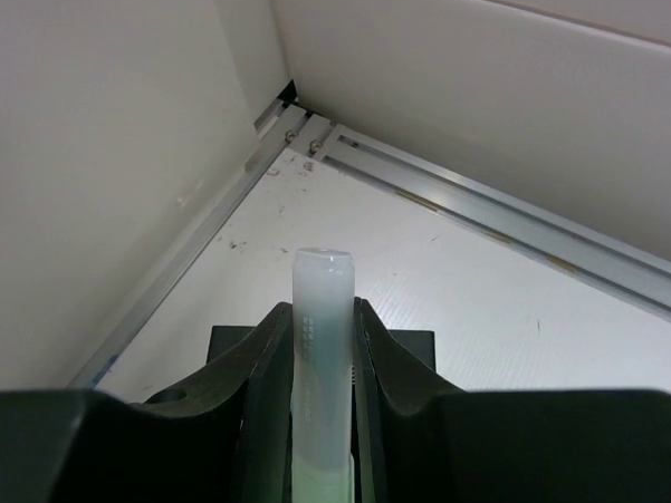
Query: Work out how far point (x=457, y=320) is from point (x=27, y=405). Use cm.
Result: approx. 33.0cm
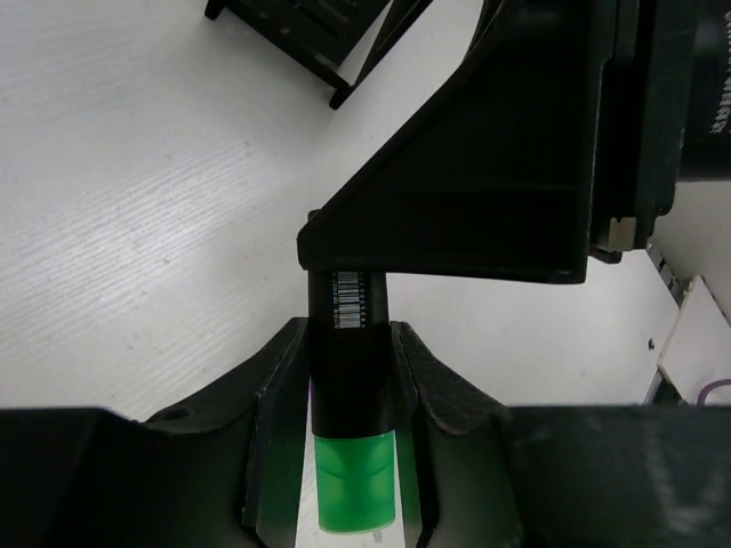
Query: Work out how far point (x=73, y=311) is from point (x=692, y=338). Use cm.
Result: approx. 64.4cm
